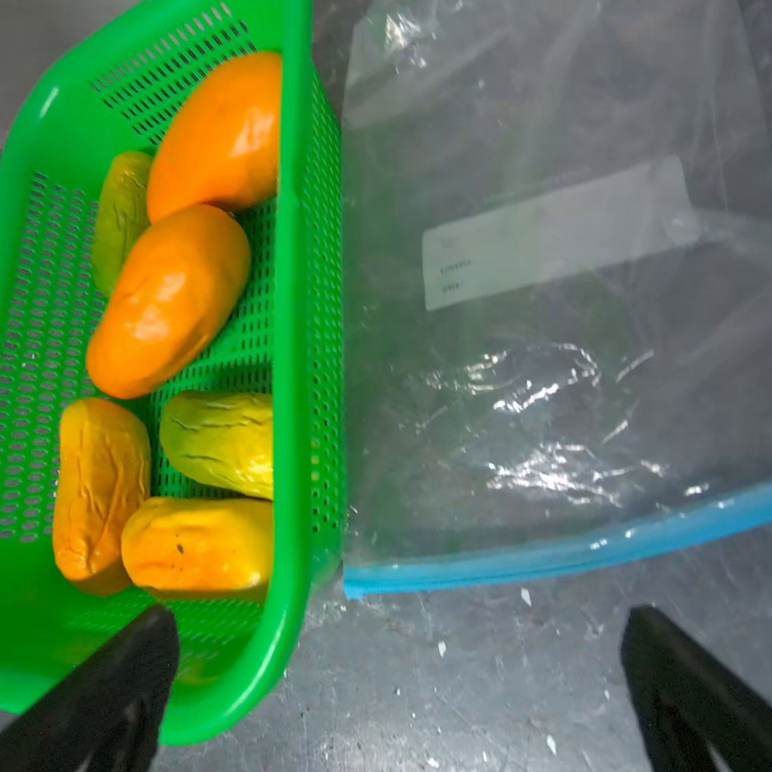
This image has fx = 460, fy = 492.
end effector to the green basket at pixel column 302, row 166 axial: 16cm
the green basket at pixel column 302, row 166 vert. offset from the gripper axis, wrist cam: Up 7cm
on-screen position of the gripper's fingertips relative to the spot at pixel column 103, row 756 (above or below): Above
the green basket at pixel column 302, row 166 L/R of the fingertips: Left
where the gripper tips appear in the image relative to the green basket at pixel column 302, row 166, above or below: Below
